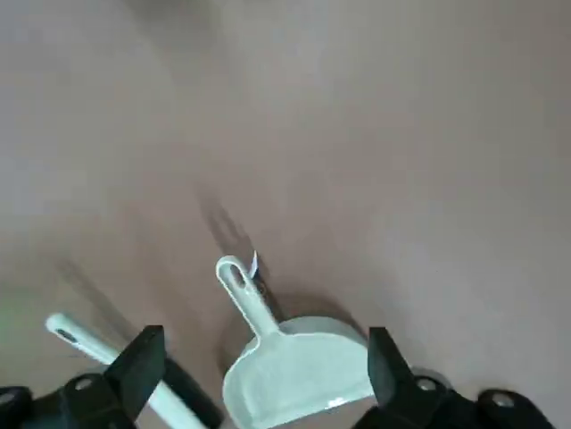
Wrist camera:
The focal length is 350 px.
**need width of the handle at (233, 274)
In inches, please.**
1.3

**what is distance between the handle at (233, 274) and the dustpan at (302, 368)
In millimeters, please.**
197

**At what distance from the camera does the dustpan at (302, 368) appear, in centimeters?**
50.3

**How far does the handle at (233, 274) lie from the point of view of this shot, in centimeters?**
41.0

